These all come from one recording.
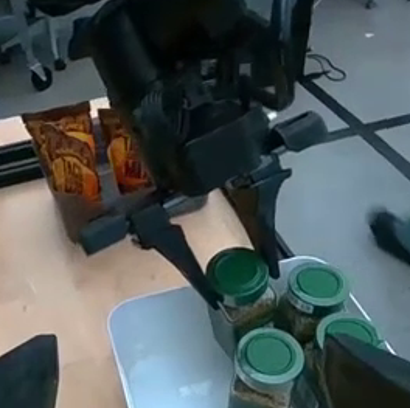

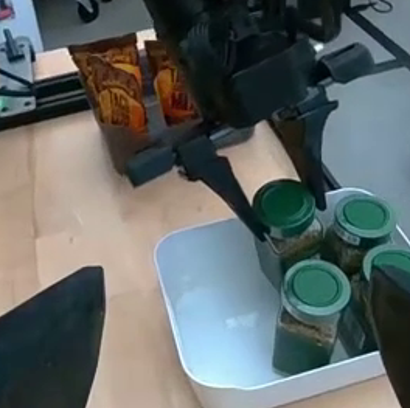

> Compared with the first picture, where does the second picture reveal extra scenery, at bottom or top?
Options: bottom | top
bottom
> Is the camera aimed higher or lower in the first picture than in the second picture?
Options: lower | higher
higher
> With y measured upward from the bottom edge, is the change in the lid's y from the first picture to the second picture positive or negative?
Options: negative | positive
positive
